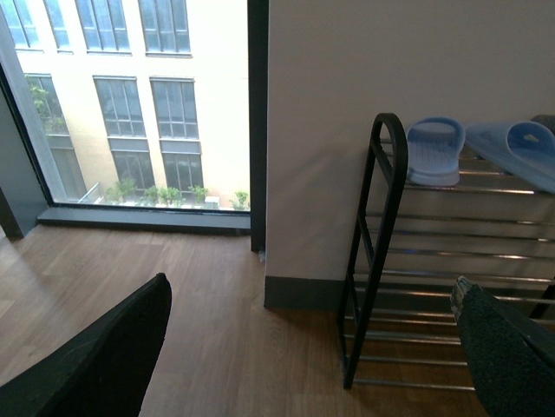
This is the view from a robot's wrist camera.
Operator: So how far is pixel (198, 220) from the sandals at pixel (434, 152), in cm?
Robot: 89.4 cm
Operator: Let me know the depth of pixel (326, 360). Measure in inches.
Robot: 30.7 in
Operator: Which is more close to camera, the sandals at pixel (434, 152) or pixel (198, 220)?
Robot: The sandals at pixel (434, 152)
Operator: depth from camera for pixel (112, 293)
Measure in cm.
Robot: 94.2 cm
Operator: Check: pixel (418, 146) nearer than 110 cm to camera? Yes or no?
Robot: Yes
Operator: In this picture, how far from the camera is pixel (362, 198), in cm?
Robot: 65.4 cm
